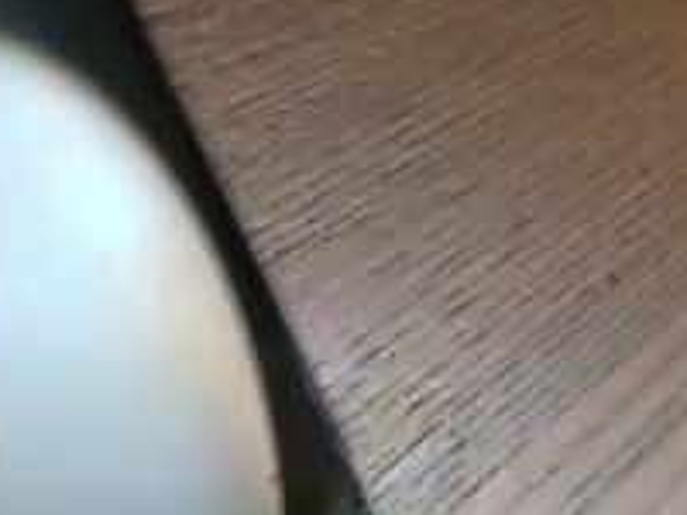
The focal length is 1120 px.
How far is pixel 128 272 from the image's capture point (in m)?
0.10

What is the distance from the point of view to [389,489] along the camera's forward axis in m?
0.13

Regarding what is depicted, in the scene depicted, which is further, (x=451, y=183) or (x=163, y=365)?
(x=451, y=183)

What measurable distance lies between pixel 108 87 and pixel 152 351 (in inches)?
0.95

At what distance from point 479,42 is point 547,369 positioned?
0.150ft

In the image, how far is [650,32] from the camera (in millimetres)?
169

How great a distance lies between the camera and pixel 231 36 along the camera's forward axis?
0.378ft

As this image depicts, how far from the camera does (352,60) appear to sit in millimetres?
126

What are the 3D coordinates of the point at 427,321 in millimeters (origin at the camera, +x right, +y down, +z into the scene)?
(11, 8, 136)

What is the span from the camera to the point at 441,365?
138 millimetres

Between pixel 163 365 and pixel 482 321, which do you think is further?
pixel 482 321

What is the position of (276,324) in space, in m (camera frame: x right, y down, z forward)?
(-0.007, 0.007, 0.118)

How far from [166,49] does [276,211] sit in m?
0.02

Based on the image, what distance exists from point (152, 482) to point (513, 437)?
2.30 inches

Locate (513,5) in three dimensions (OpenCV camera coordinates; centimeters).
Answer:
(2.3, -3.3, 14.6)

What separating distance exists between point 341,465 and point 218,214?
0.03 meters

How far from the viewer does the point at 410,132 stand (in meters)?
0.13

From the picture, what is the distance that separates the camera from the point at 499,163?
145mm

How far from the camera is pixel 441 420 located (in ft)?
0.45
